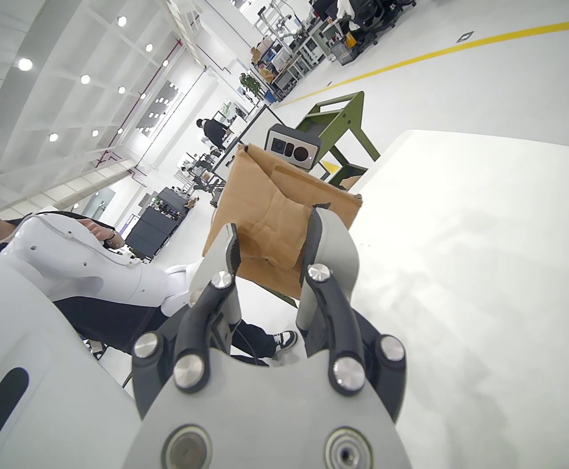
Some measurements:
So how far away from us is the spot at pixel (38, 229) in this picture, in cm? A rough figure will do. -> 30 cm.
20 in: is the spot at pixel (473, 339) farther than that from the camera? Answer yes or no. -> No.
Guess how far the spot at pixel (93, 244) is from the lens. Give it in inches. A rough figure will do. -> 14 in.
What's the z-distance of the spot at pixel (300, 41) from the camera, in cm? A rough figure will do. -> 511 cm.
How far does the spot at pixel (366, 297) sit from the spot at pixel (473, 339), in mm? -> 192 mm.
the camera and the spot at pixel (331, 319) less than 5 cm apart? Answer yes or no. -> No.
